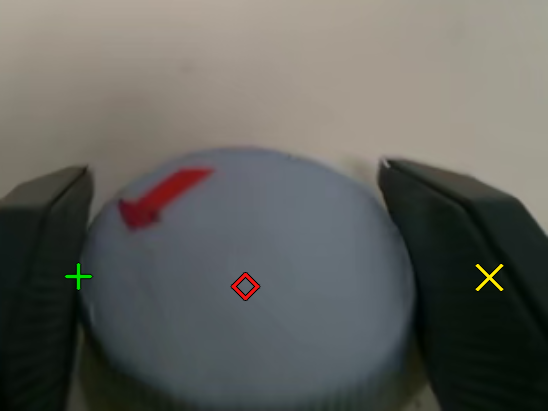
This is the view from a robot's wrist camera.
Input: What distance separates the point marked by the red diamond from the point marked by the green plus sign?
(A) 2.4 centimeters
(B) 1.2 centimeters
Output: A
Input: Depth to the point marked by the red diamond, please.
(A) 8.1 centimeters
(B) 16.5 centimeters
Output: A
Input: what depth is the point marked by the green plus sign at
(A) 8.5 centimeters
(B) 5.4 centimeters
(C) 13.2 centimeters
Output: A
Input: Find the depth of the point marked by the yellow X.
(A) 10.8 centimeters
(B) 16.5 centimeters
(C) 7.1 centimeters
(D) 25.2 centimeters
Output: C
